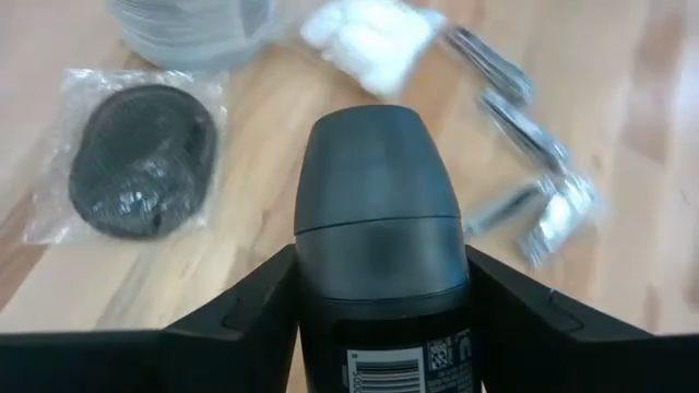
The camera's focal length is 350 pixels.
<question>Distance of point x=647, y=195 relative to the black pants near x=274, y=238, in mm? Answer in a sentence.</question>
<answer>I'd need a view that shows the black pants, and this one doesn't.</answer>
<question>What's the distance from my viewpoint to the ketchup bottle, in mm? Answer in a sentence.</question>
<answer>This photo doesn't show any ketchup bottle.</answer>
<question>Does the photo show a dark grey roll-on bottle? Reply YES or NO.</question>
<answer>YES</answer>
